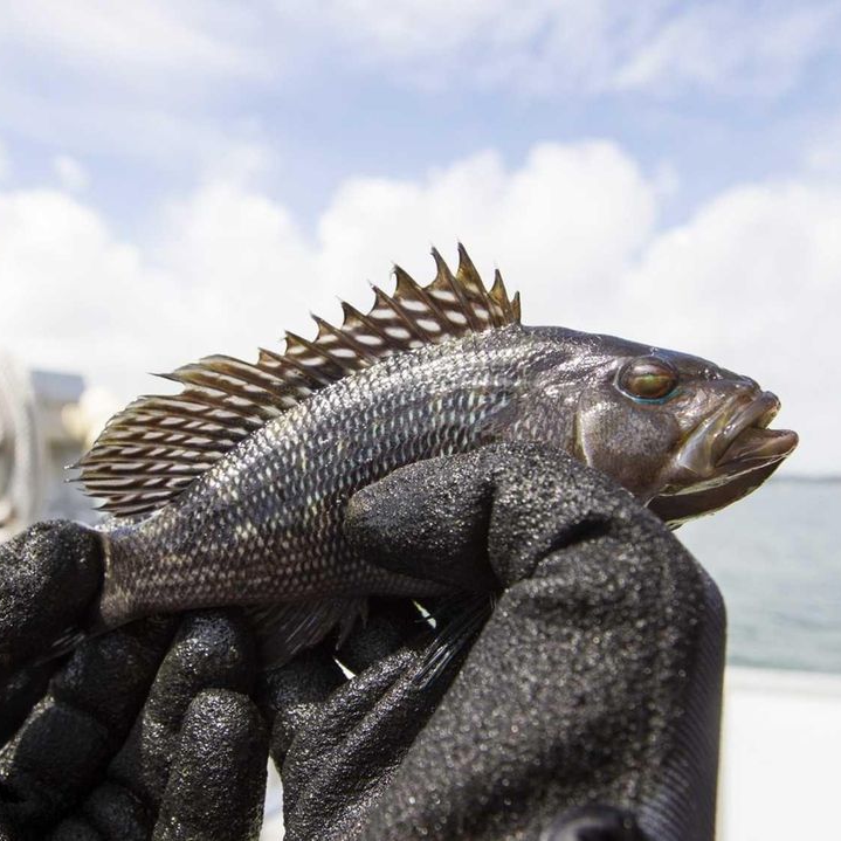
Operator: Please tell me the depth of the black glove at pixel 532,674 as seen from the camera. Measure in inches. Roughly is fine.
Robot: 8
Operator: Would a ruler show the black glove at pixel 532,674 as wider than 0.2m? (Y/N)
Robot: N
